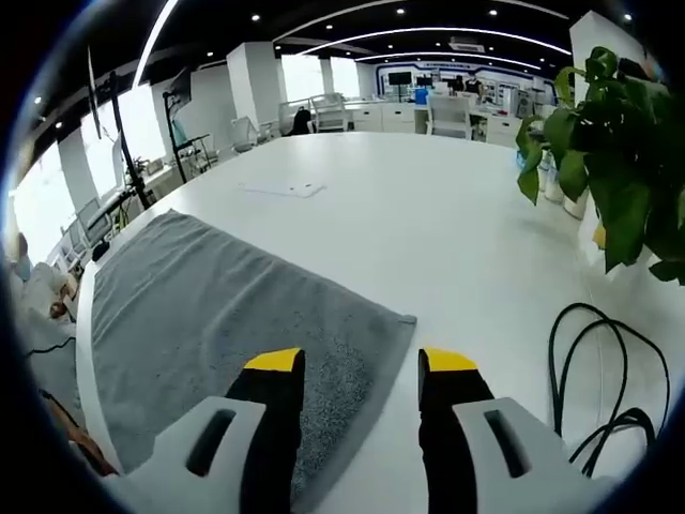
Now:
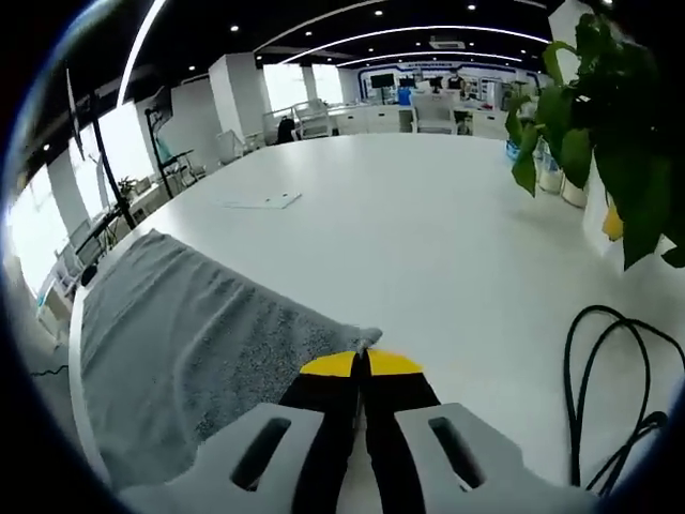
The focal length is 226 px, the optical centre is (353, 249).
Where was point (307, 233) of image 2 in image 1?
[332, 221]
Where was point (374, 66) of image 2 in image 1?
[392, 63]
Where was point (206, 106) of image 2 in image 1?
[222, 92]
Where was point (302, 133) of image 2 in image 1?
[318, 124]
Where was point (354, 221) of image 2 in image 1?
[375, 213]
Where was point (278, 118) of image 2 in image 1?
[295, 108]
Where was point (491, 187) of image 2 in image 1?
[498, 193]
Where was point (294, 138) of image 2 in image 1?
[310, 130]
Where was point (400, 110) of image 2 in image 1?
[416, 109]
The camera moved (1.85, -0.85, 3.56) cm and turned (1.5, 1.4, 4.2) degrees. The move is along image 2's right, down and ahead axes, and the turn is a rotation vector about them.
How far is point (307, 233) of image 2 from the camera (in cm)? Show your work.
Same point in image 1: (332, 221)
Lens distortion: small
Corrected for the turn = (332, 221) rotated by (-1.5, -1.4, -4.2) degrees = (325, 229)
Parallax in x = 325 - 307 = 18 px
Pixels from centre = 325 - 353 = -28 px
Depth = (focal length · move right - pixels from centre · move ahead) / parallax = (226 · 1.85 - (-28) · 3.56) / 18 = (418.1 - (-99.68)) / 18 = 517.78 / 18 = 28.8 cm
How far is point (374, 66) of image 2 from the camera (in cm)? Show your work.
Same point in image 1: (392, 63)
Lens distortion: too large to triangulate
Estimated depth ≈ 513.5 cm
